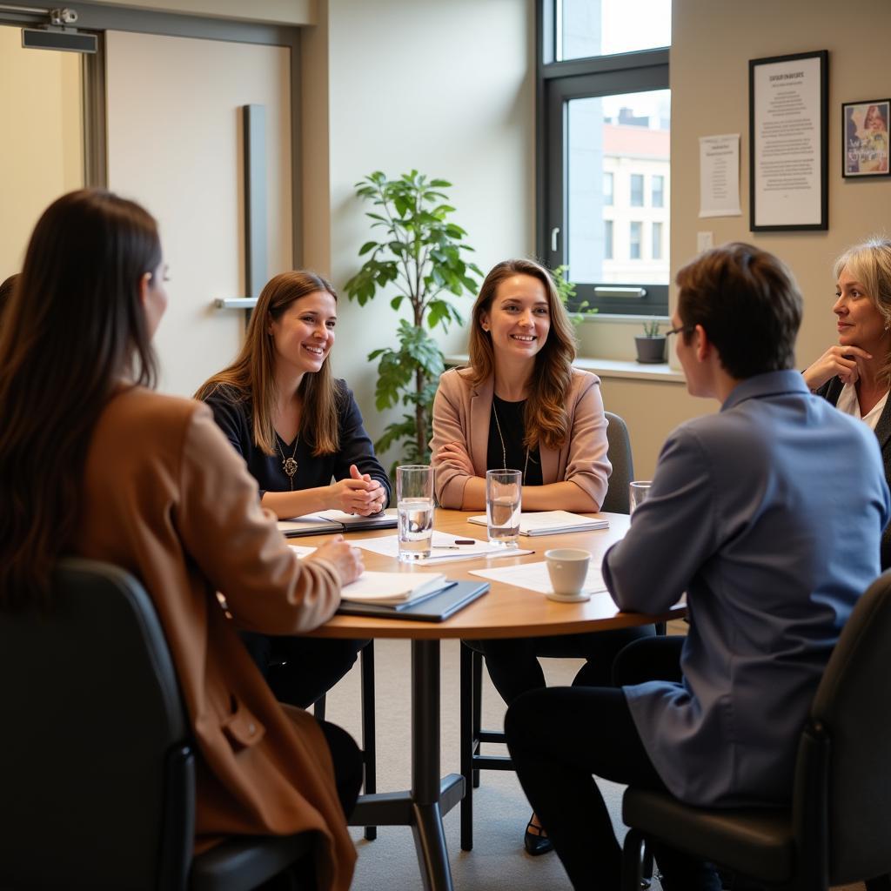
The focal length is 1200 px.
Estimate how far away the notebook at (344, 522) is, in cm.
259.0
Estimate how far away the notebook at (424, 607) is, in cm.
186.2
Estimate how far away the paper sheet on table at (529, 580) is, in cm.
213.1
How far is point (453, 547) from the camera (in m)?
2.354
